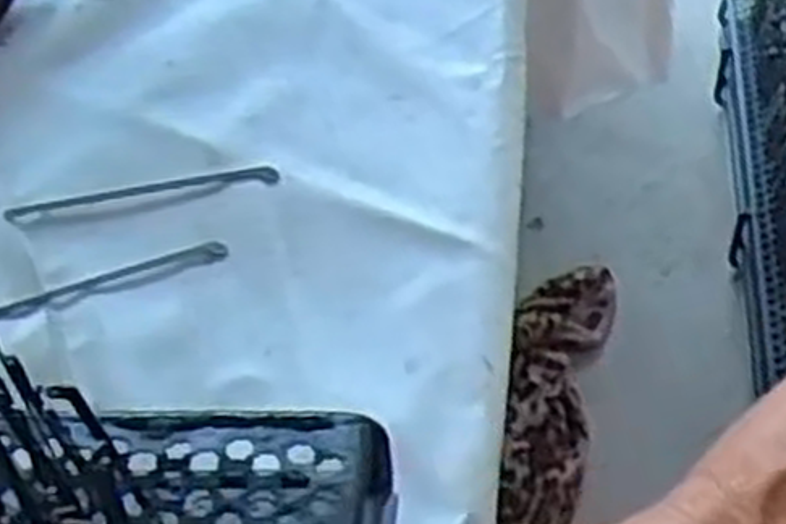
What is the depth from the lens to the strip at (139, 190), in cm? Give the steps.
Opposite edges: (3, 212), (280, 173)
Real size parallel to the image plane ≈ 11.8 cm
Size in the image = √((280 - 3)² + (212 - 173)²) = 280 px
Focal length ≈ 1290 px
Depth = focal length × real size / size in the image = 1290 × 11.8 / 280 = 54.4 cm
